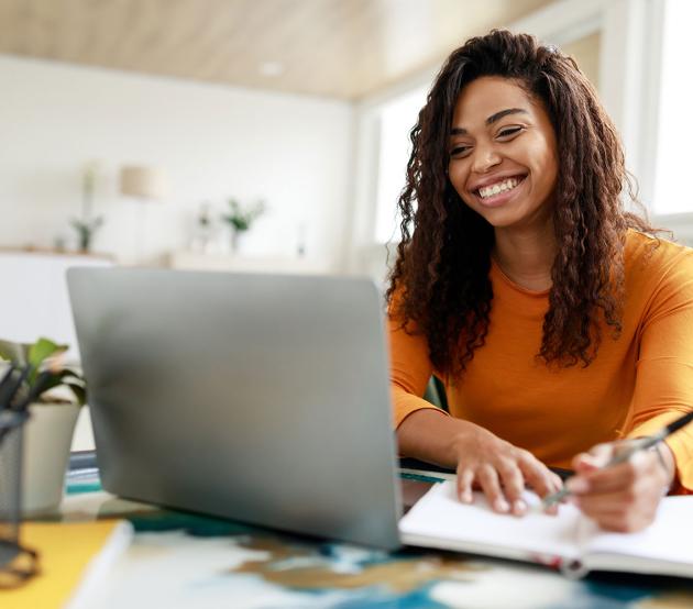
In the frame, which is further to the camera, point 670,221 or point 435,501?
point 670,221

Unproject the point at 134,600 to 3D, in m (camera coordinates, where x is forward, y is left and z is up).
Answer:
(0.49, 0.14, -0.20)

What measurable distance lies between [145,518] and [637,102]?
3.90 m

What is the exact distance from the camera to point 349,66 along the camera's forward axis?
19.4 feet

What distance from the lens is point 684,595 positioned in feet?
1.73

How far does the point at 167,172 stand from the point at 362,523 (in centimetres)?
626

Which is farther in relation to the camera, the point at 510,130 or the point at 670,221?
the point at 670,221

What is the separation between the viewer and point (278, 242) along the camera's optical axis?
690cm

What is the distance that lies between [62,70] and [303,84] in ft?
6.64

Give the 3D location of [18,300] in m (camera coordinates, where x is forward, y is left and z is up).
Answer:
(5.20, 2.33, 0.03)

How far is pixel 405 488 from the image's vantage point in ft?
2.47

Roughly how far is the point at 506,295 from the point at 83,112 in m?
5.75

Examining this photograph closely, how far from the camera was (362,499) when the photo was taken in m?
0.57

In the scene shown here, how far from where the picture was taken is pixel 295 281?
0.57 m

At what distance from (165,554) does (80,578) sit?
86mm

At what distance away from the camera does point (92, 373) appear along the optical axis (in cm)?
71

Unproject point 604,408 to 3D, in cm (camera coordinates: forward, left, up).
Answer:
(120, -42, -17)

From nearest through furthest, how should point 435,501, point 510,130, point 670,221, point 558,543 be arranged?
point 558,543 < point 435,501 < point 510,130 < point 670,221

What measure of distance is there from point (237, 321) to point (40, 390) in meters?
0.18

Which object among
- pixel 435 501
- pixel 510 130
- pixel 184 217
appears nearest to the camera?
pixel 435 501

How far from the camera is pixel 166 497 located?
2.26ft

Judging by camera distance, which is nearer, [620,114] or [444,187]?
[444,187]

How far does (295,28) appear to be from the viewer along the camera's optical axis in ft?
16.5
